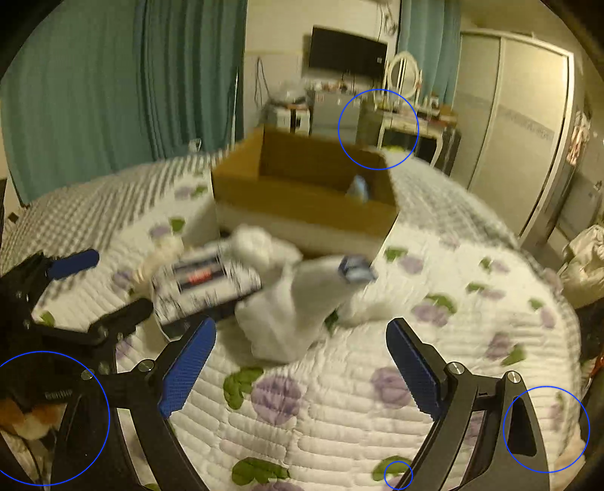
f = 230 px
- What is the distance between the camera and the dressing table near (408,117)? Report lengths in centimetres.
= 164.7
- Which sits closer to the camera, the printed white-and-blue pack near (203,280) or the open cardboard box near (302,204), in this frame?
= printed white-and-blue pack
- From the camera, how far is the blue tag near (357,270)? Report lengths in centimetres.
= 17.5
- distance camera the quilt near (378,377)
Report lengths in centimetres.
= 18.5
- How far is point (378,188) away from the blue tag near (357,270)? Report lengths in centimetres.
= 21.1
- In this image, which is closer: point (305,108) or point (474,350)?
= point (474,350)
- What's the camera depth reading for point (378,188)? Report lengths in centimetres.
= 33.6
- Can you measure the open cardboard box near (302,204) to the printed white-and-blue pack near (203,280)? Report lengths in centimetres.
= 12.7
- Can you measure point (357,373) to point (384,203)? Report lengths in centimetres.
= 21.5
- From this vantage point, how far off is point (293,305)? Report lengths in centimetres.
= 18.6
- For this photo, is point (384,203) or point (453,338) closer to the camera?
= point (453,338)
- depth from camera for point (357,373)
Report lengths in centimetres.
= 18.9
